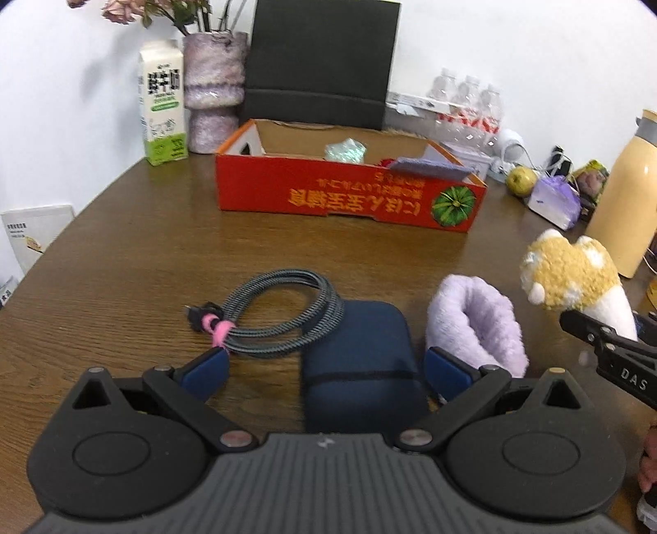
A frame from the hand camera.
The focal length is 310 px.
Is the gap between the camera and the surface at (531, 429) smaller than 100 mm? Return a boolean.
True
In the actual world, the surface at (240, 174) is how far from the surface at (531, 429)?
337 mm.
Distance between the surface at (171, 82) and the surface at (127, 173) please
179 mm.
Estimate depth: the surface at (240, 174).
320 mm.
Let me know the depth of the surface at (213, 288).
249 mm.
